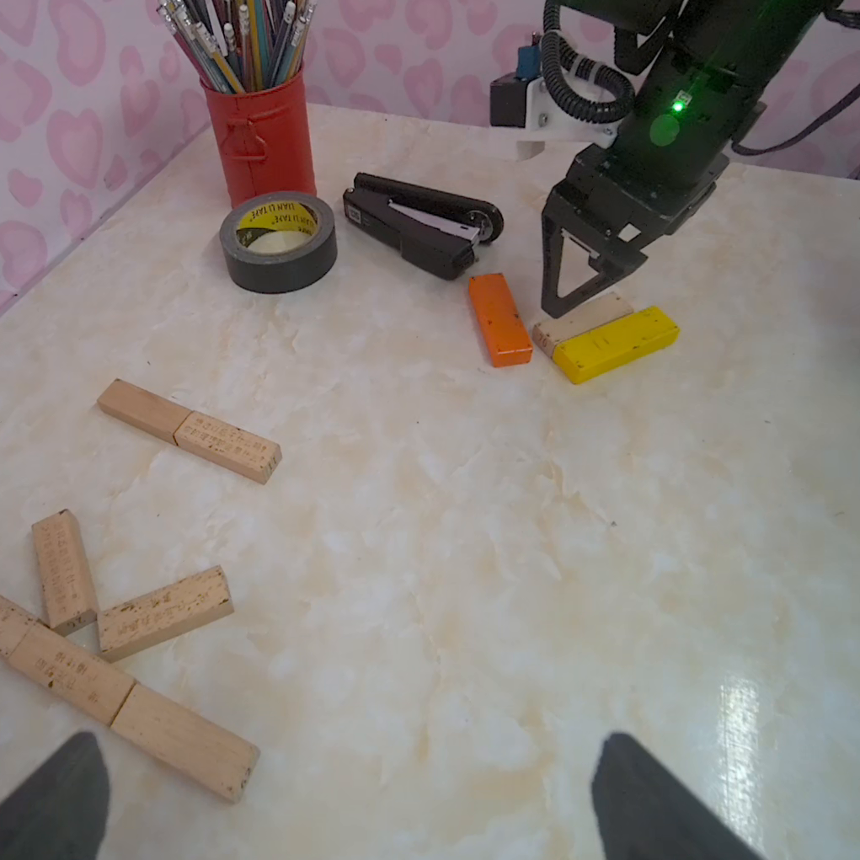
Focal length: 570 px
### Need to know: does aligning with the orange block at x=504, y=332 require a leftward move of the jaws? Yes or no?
No.

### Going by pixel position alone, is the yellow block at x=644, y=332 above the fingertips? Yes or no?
Yes.

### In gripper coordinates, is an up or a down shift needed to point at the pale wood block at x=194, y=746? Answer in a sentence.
In gripper coordinates, pointing straight at the pale wood block at x=194, y=746 requires the gripper to move down.

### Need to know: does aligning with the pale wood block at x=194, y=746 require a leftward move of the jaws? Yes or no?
Yes.

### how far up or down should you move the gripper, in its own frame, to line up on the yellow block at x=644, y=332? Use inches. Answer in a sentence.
In the gripper's own frame, the vertical correction needed to align with the yellow block at x=644, y=332 is 1.4 in down.

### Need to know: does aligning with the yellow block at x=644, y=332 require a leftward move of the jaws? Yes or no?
No.

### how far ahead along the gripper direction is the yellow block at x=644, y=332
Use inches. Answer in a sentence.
Along the tool axis, the yellow block at x=644, y=332 sits beyond the tool tip by 13.6 in.

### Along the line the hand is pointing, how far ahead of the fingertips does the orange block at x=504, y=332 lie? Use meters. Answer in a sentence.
Looking down the gripper's axis, the fingertips are behind the orange block at x=504, y=332 by 0.358 m.

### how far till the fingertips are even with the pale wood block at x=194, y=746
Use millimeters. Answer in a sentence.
For the fingertips to be even with the pale wood block at x=194, y=746, the arm must advance 128 mm.

